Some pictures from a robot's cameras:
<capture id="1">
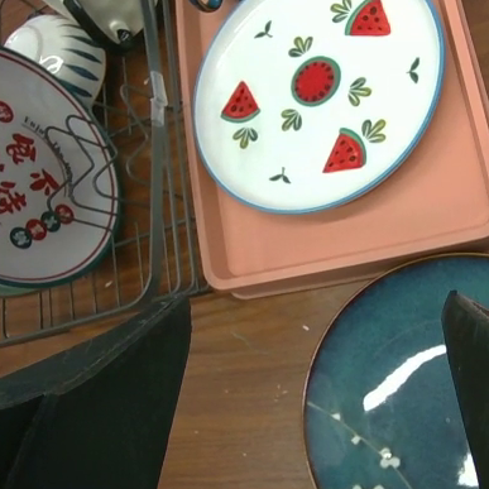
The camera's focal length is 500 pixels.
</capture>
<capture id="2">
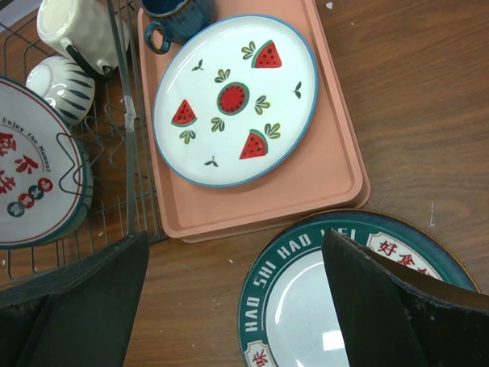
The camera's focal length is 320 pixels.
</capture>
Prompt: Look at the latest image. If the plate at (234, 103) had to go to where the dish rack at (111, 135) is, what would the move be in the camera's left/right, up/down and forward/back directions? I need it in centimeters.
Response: 18.7 centimetres to the left / 1.5 centimetres down / 11.0 centimetres forward

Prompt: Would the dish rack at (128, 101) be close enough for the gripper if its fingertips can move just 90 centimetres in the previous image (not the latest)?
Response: Yes

